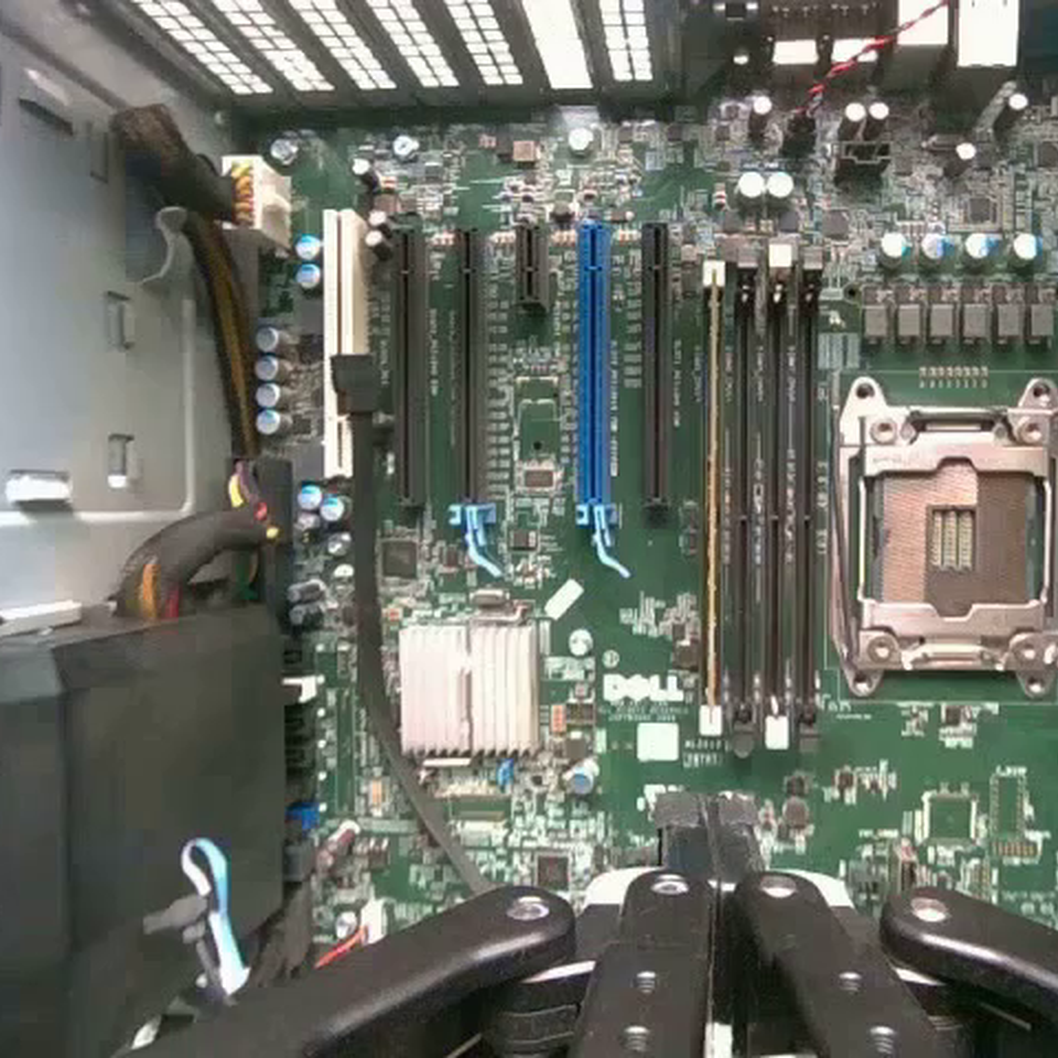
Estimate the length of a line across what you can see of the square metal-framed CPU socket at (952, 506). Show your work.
Real size ≈ 8.4 cm
Endpoints: (951, 670), (954, 407)
Size in pixels = sqrt((954 - 951)^2 + (670 - 407)^2) = 263 px
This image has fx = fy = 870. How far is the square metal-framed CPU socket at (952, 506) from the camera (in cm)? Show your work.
Distance = focal length * real size / size in pixels = 870 * 8.4 / 263 = 27.8 cm
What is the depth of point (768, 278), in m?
0.274
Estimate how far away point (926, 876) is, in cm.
28.7
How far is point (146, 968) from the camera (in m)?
0.207
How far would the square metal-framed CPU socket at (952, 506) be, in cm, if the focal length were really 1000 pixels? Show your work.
Distance = focal length * real size / size in pixels = 1000 * 8.4 / 263 = 31.9 cm
